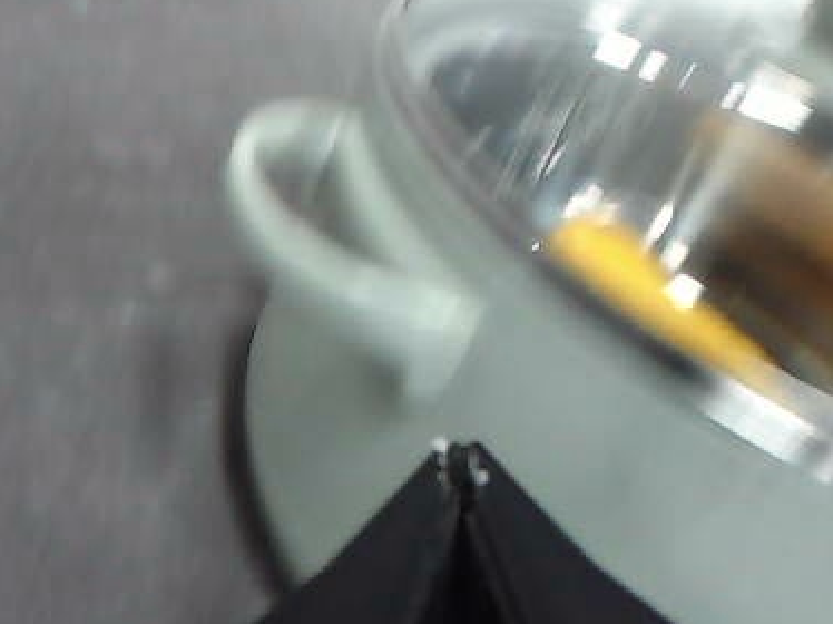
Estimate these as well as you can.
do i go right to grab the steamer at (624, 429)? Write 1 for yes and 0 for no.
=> 1
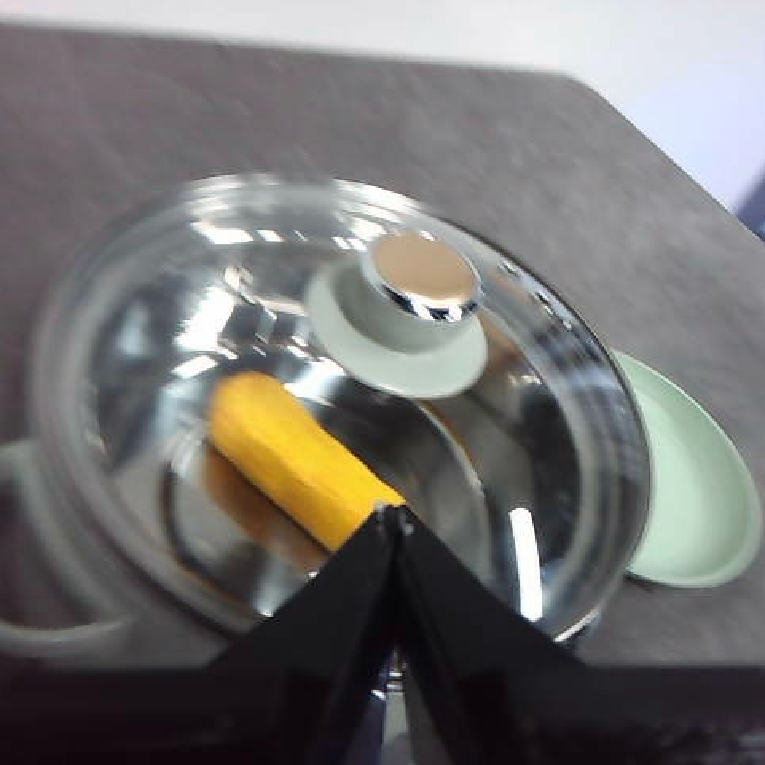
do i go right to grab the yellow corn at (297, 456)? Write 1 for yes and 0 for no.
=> 0
